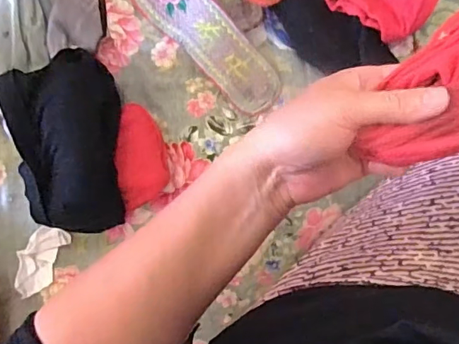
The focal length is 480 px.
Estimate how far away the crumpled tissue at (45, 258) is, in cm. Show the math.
Edges: (55, 228), (22, 299)
True size ≈ 8.1 cm
Apparent size = √((55 − 22)² + (299 − 228)²) = 78 px
Depth = focal length × true size / apparent size = 480 × 8.1 / 78 = 49.8 cm
